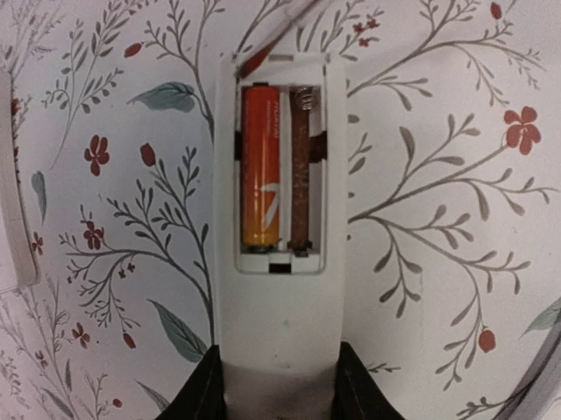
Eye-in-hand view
Give me the depth of the surface at (179, 158). (in meters) Digits only.
0.104
Estimate depth: the surface at (369, 328). (in meters) Digits only.
0.094
How far off is the surface at (42, 77) from whoever took this picture in meters? Digits only.
0.121
Q: distance between the surface at (232, 101) and the surface at (42, 77) in meters? Digits only.
0.135
The surface at (127, 85) is how far from the surface at (433, 330) in meters? Digits only.
0.152
